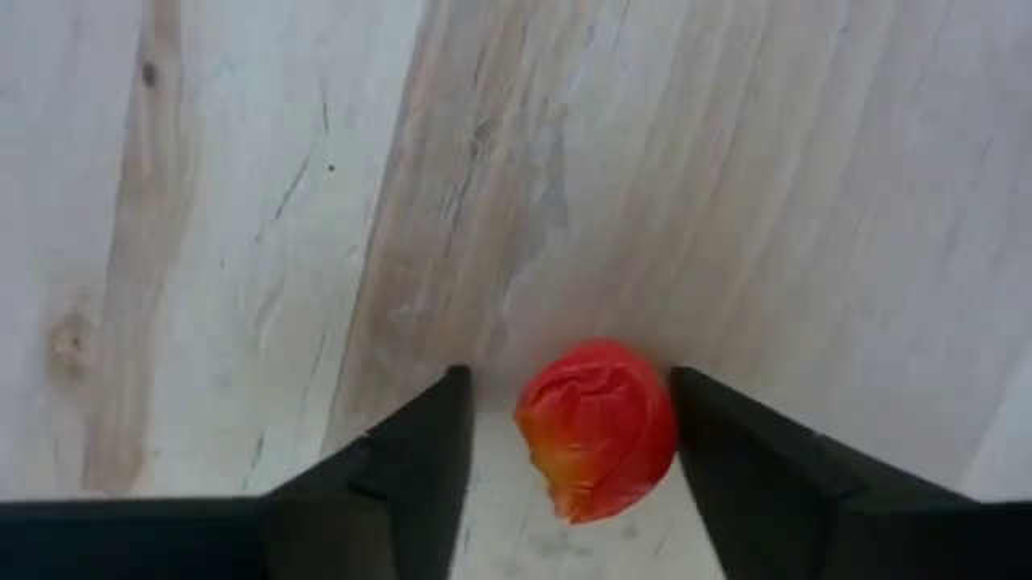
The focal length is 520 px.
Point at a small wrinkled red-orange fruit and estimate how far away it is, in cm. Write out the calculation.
Position in the image: (597, 427)
Edges: (566, 353), (638, 501)
Size in the image = √((638 - 566)² + (501 - 353)²) = 165 px
Physical size ≈ 2.8 cm
Depth = focal length × physical size / size in the image = 520 × 2.8 / 165 = 8.8 cm
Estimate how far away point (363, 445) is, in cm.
7.2
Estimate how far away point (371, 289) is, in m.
0.098
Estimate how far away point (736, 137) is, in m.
0.094
